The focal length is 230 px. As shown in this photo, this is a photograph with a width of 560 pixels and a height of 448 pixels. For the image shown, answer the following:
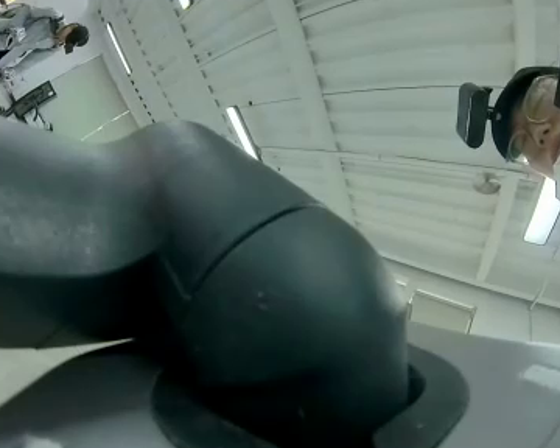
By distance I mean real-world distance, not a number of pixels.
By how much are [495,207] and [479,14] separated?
1481 mm

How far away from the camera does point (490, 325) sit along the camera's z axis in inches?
72.81

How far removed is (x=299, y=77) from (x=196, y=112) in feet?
8.318

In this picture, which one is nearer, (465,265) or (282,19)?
(282,19)

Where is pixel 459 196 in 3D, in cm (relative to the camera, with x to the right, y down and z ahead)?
(158.9, -20.6, 173.5)

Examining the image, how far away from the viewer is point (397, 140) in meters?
1.811

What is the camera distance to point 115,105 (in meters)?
4.986

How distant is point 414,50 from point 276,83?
1429 mm

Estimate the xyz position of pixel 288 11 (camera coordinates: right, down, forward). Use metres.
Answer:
(0.039, -1.731, 1.467)

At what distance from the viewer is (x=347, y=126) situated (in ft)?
6.750

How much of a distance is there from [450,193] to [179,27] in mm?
3828

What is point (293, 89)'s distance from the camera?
6.939 feet

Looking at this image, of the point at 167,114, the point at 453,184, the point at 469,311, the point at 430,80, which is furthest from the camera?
the point at 167,114

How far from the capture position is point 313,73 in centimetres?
183.1

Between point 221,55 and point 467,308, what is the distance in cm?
411.4

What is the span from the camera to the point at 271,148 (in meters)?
3.018

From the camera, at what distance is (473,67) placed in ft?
3.349

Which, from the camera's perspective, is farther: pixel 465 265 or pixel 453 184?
pixel 465 265

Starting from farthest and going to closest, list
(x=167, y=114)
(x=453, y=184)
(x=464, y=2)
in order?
(x=167, y=114), (x=453, y=184), (x=464, y=2)

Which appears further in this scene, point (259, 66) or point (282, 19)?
point (259, 66)

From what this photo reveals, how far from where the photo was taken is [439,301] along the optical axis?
7.613 ft

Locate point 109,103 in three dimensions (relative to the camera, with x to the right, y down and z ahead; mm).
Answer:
(-4435, -2931, 4852)

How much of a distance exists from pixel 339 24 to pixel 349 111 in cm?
76.3
